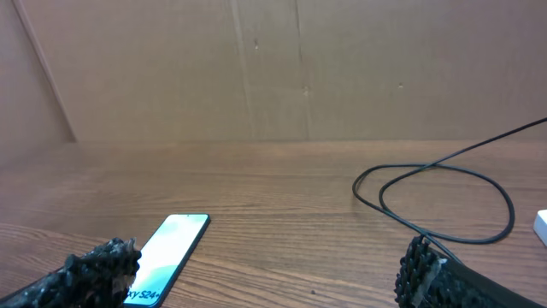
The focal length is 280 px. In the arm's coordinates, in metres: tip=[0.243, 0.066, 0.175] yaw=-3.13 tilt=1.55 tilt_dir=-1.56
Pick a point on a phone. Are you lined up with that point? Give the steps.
Phone: pixel (169, 246)
Going straight down, the gripper lands: below the picture
Gap right in the picture ≈ -0.169 m
Gap up in the picture ≈ 0.217 m
Picture right, in the arm's axes = (cos(yaw), sin(yaw)) = (cos(-3.13), sin(-3.13)) = (-1.000, -0.012)
Picture up, in the arm's axes = (-sin(yaw), cos(yaw)) = (0.012, -1.000)
Move = gap right * picture right + gap up * picture up = -0.169 * (-1.000, -0.012) + 0.217 * (0.012, -1.000) = (0.172, -0.215) m
New position = tip + move = (0.243, 0.066) + (0.172, -0.215) = (0.415, -0.149) m
Distance to move = sqrt(0.172^2 + (-0.215)^2) = 0.275 m
Lined up (within 0.02 m)? 0.275 >= 0.02, so no
